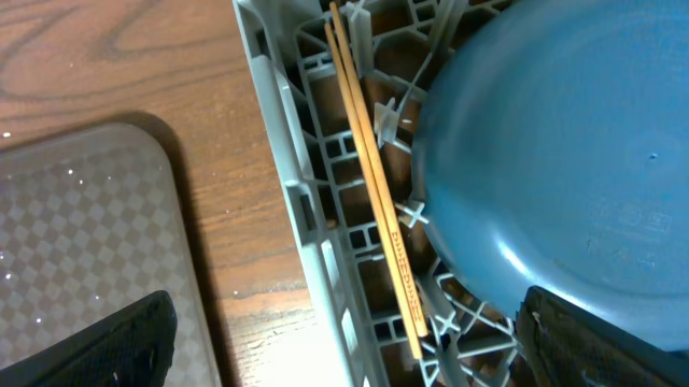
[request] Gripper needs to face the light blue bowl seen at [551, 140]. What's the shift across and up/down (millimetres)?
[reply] 94 mm to the right, 27 mm up
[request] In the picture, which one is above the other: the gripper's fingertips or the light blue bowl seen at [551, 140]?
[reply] the light blue bowl seen at [551, 140]
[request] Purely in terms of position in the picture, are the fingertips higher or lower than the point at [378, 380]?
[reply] higher
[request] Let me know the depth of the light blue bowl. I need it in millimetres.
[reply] 156 mm
